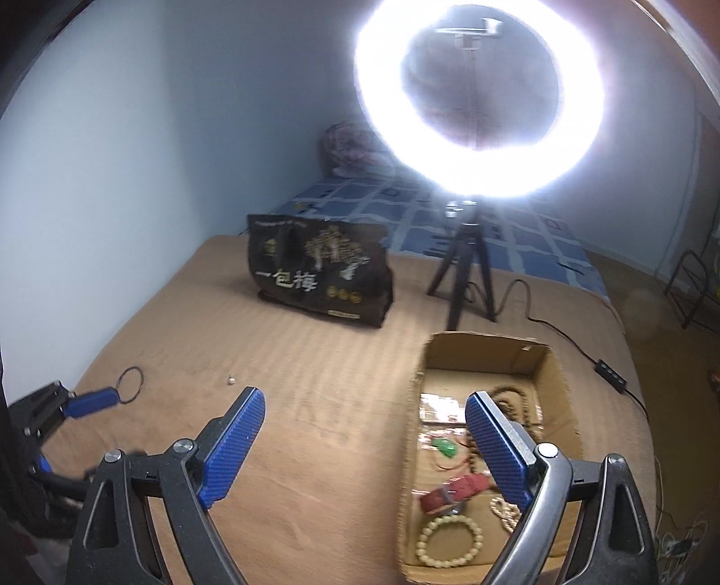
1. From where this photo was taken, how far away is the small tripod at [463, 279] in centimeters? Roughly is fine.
34 cm.
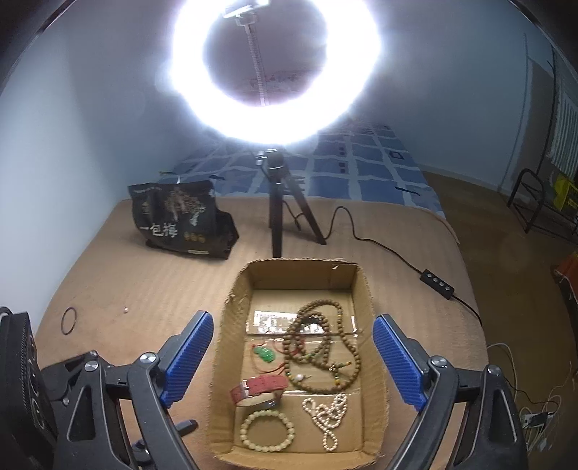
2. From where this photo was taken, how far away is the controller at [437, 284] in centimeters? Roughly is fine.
32 cm.
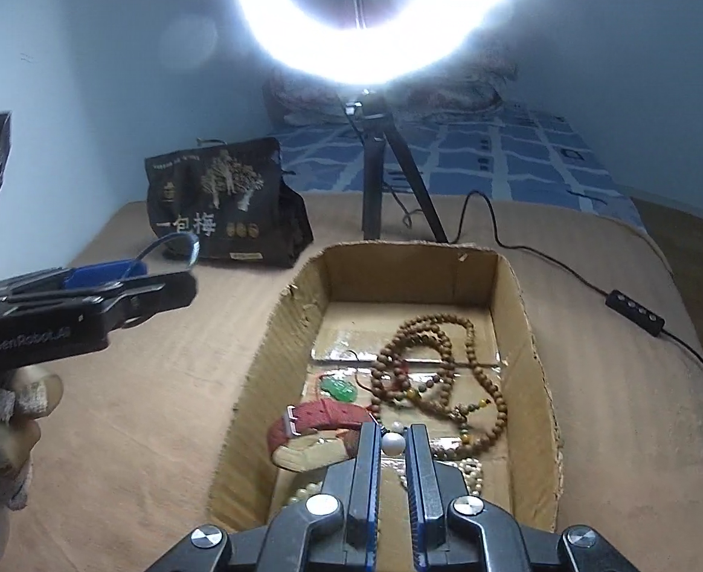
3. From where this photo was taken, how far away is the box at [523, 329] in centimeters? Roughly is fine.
24 cm.
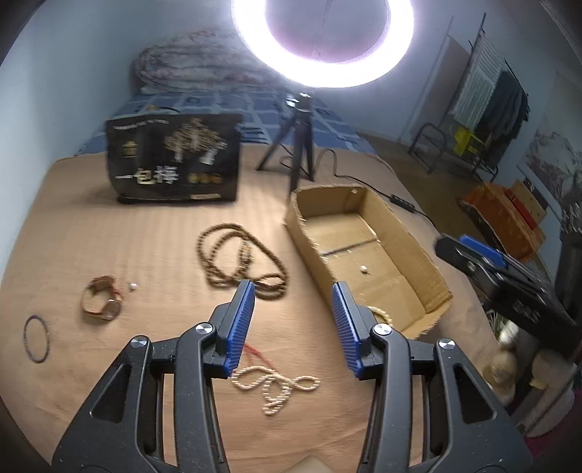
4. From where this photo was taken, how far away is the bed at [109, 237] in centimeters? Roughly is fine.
27 cm.
